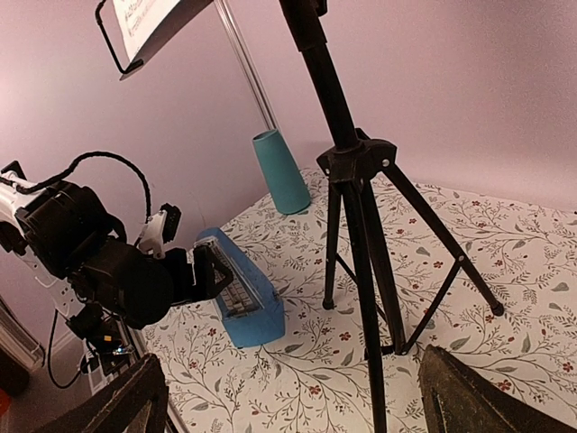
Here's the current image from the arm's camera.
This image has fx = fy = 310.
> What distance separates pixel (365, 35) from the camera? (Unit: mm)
589
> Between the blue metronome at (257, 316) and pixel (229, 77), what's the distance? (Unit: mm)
755
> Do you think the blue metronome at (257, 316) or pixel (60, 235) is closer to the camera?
pixel (60, 235)
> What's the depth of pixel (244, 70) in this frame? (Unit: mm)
922
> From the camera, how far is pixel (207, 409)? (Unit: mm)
395
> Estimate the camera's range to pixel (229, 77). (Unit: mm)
898
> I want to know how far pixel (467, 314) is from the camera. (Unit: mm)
377
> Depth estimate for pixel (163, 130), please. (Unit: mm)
804
